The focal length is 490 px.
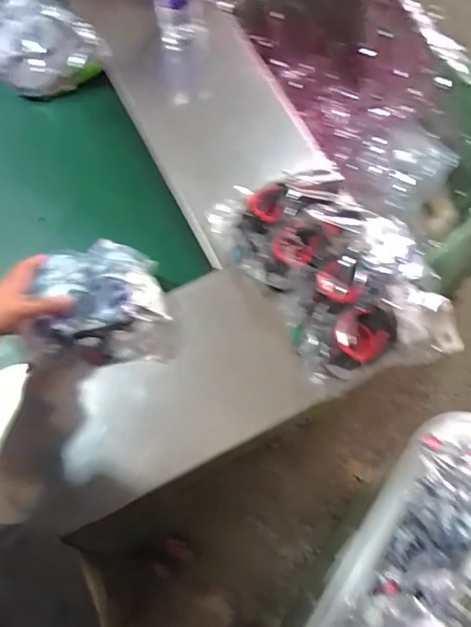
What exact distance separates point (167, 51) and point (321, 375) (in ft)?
2.208

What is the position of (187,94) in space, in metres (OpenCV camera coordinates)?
(-0.092, -0.419, 0.957)

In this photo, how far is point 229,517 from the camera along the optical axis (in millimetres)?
1321

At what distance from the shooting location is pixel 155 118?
3.167 feet

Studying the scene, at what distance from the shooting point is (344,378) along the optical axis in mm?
674

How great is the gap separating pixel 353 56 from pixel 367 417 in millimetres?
955

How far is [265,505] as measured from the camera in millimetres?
1300

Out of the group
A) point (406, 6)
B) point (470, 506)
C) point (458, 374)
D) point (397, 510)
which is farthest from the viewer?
point (458, 374)

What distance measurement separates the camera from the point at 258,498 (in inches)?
51.40

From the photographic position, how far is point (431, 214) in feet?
3.995

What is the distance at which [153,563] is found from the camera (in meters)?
1.185

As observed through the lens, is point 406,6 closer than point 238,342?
No

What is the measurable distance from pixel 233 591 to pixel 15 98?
1.211 meters

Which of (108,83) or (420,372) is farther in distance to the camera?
(420,372)

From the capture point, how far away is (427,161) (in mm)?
1097

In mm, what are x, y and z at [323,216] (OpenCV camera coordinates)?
(124, -136, 696)

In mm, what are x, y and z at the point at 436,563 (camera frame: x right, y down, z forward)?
(247, 307, 592)

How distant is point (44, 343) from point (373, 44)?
1.015m

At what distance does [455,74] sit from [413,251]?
52.8cm

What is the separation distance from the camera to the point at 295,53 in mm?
1202

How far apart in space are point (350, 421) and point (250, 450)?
12.34 inches

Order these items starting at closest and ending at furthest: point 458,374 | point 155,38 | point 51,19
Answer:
point 51,19 < point 155,38 < point 458,374

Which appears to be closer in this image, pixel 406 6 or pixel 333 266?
pixel 333 266
